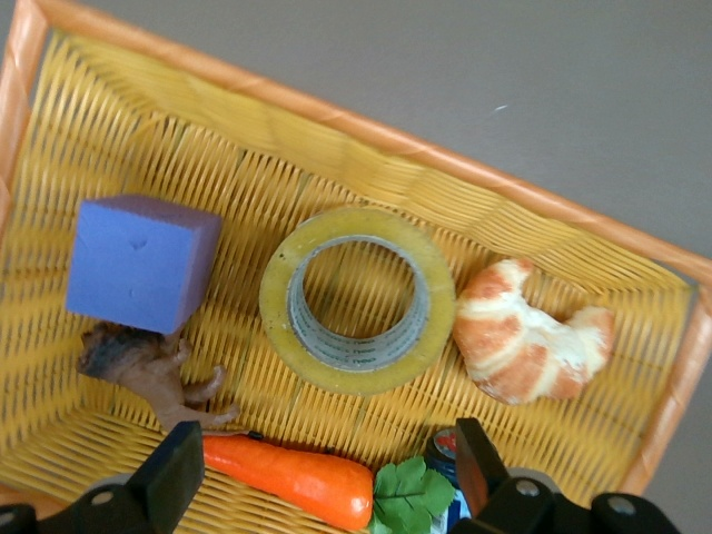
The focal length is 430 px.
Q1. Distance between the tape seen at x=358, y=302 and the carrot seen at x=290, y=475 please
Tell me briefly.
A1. Around 126 mm.

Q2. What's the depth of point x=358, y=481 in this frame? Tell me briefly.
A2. Estimated at 288 mm.

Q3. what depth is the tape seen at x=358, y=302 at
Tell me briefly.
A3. 296 mm from the camera.

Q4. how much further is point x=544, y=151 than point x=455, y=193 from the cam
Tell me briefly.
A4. Point x=544, y=151 is 47 mm farther back.

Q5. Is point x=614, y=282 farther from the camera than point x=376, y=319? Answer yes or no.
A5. no

